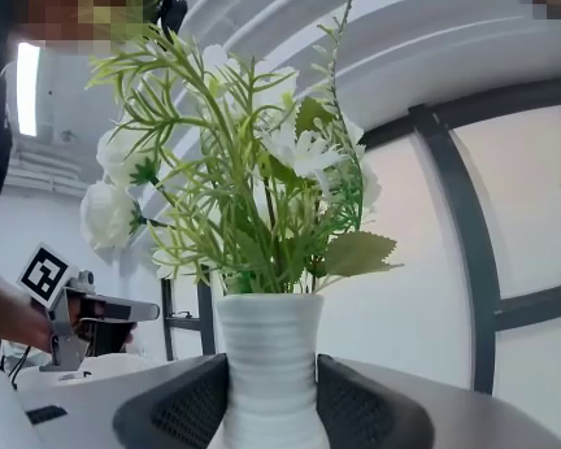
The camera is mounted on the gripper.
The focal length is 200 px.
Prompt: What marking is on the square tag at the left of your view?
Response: It has a blocky black-and-white pattern, like a fiducial marker.

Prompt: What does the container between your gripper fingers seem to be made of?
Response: Ceramic, or something similar.

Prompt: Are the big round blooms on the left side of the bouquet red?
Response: No, they're white.

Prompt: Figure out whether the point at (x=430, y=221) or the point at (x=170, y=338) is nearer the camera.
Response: the point at (x=430, y=221)

